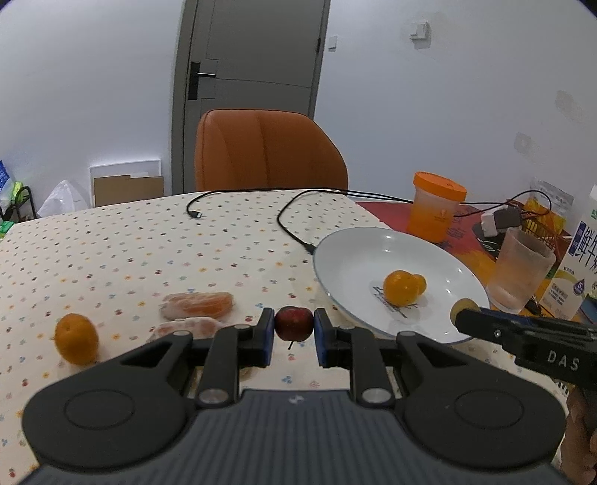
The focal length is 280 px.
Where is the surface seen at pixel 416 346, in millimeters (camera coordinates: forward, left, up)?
(85, -41, -33)

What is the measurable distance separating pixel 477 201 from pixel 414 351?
90.6cm

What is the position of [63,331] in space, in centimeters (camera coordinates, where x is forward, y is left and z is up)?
(15.2, 17.9, -6.3)

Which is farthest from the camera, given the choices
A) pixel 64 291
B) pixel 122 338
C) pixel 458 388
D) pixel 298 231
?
pixel 298 231

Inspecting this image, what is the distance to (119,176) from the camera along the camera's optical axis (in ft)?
4.35

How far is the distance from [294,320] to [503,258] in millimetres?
321

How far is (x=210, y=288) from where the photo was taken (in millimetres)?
277

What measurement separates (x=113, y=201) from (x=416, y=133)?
5.313 ft

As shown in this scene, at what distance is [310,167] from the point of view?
767mm

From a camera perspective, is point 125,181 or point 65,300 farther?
point 125,181

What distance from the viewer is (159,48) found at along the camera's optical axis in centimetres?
110.1

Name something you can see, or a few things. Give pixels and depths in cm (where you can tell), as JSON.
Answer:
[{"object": "orange chair", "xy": [268, 149], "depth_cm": 70.4}, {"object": "small dark red fruit", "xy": [293, 323], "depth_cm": 13.6}, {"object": "orange-lidded jar", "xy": [435, 205], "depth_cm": 42.5}, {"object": "ribbed glass", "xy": [520, 269]}, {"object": "milk carton", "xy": [578, 261]}, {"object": "white plate", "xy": [347, 261], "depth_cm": 32.7}]

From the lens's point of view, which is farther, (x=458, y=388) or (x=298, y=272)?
(x=298, y=272)

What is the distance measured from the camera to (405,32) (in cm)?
85.5

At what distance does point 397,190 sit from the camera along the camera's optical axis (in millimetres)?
1123

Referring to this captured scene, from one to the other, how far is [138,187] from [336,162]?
121.1 centimetres

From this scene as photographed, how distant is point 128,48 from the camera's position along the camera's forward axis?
3.347 ft

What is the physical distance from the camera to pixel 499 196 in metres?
0.68
